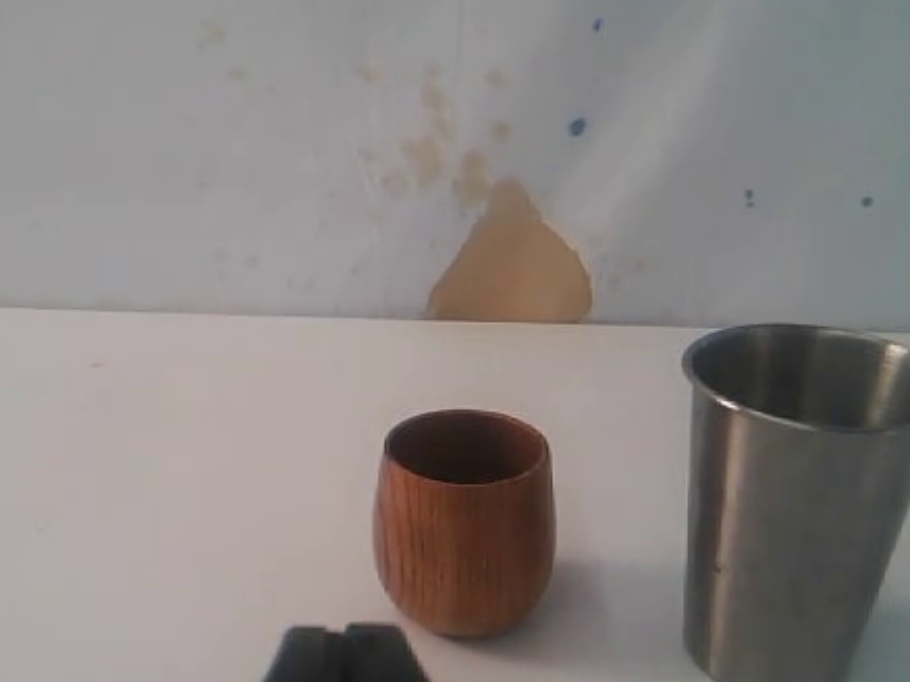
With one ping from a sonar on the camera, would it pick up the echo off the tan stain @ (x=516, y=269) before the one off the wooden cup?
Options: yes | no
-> no
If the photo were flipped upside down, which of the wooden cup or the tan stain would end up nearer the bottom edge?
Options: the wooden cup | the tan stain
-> the tan stain
